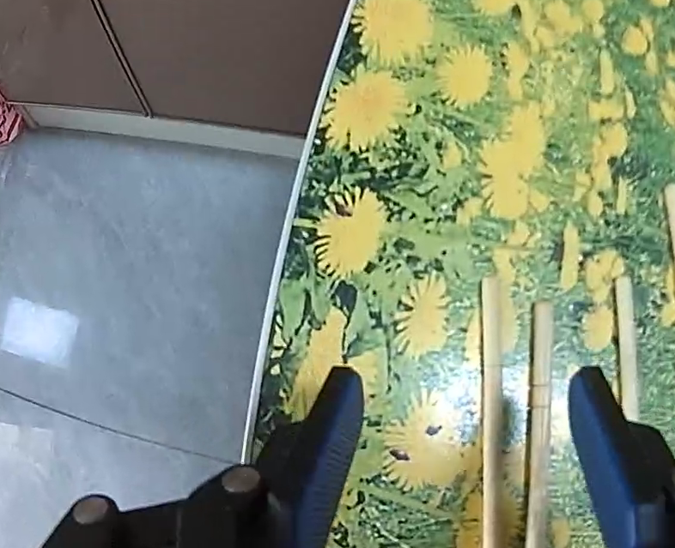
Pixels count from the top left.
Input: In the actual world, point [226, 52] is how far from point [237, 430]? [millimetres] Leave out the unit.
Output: 412
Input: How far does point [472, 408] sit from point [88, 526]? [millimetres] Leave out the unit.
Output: 113
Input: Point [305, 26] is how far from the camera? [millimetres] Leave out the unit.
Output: 412
